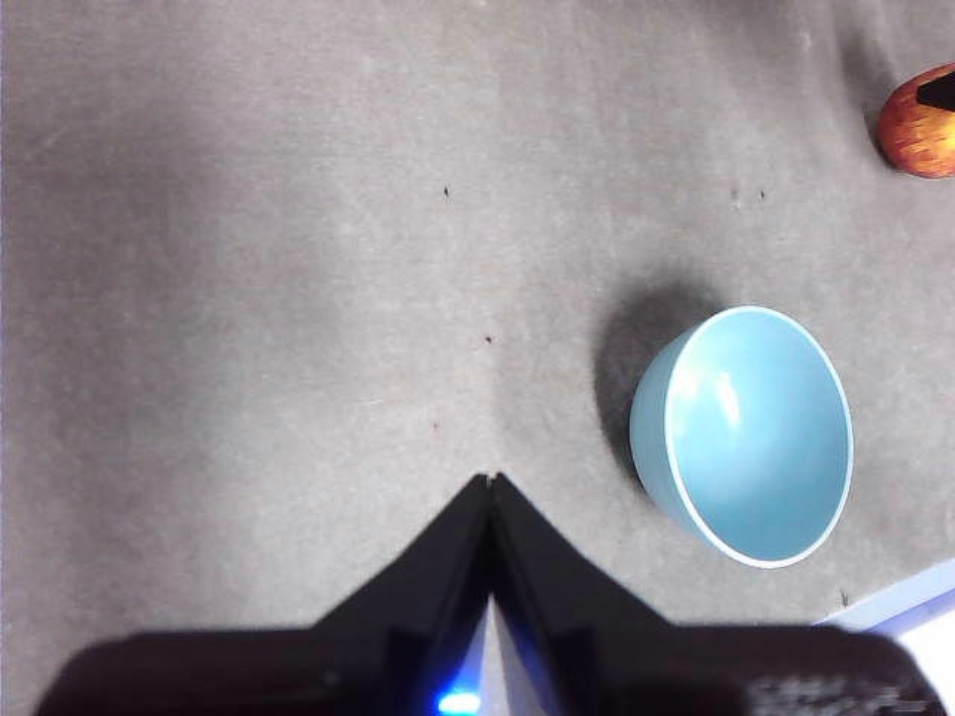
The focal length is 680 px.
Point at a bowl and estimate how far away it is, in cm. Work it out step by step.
Pixel: (745, 433)
Endpoints: (664, 349), (838, 523)
Size in the image = √((838 - 664)² + (523 - 349)²) = 246 px
True size ≈ 12.3 cm
Distance = focal length · true size / size in the image = 680 · 12.3 / 246 = 34.0 cm
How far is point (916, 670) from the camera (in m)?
0.053
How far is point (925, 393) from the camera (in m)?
0.471
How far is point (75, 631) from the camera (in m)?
0.234
